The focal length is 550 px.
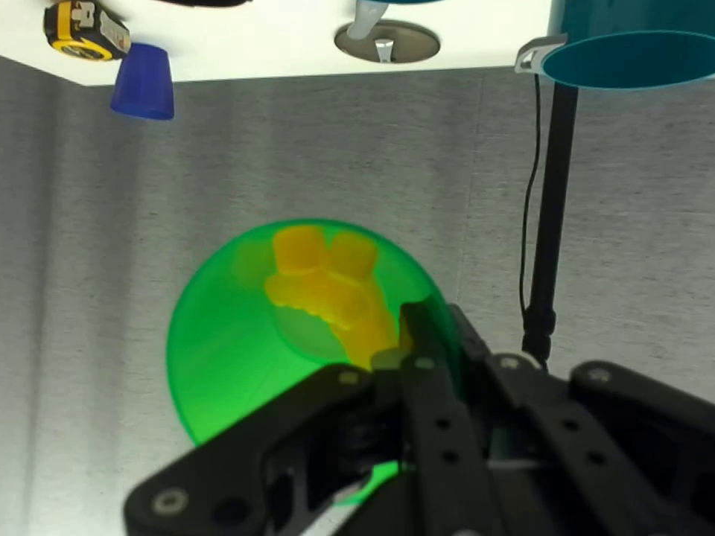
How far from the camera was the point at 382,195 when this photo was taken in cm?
105.5

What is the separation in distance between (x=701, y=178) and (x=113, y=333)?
123.7cm

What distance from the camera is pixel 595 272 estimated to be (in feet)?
3.123

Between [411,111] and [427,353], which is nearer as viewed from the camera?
[427,353]

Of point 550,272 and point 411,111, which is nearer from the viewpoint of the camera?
point 550,272

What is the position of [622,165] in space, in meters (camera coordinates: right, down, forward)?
(0.437, -0.170, 0.932)

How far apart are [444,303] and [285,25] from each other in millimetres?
539

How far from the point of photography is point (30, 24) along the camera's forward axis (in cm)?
64.4

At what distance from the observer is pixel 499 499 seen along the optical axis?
0.087 m

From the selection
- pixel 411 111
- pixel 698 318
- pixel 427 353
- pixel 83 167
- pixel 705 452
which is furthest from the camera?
pixel 83 167

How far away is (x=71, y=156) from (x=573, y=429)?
140.2 cm

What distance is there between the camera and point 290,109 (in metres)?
1.087

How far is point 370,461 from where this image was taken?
124 millimetres

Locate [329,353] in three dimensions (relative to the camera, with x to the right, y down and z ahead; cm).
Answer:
(-1.0, 2.9, 18.7)

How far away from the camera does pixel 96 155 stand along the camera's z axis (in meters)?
1.246

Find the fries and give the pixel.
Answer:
(327, 290)

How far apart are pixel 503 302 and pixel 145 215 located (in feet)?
2.627

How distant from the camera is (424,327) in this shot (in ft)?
0.489

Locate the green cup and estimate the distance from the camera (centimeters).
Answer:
[241,350], 17.9 centimeters
